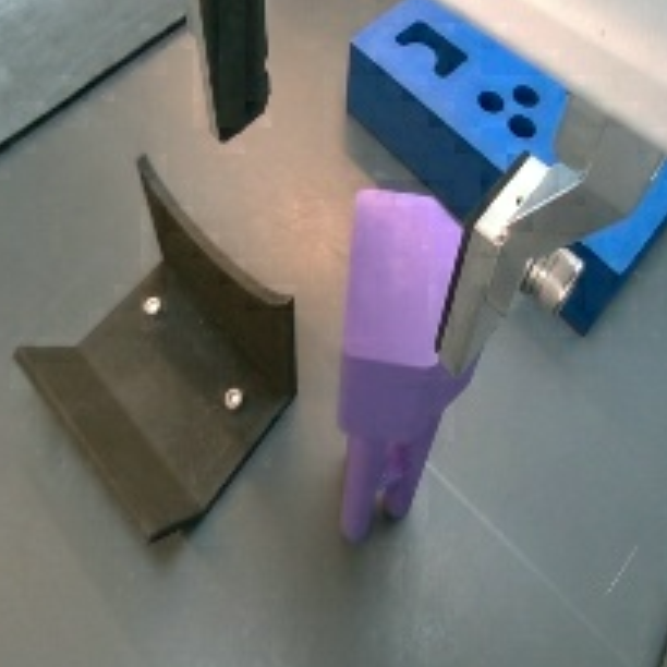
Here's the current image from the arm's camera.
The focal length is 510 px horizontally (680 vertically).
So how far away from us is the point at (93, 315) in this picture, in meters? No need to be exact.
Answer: Approximately 0.33 meters
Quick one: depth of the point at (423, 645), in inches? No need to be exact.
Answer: Approximately 10 inches
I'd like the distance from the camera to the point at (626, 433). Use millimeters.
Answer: Approximately 310 millimeters
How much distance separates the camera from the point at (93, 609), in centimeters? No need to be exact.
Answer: Approximately 26 centimeters
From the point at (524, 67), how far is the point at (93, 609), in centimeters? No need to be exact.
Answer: Approximately 39 centimeters
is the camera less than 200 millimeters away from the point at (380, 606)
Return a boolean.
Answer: False
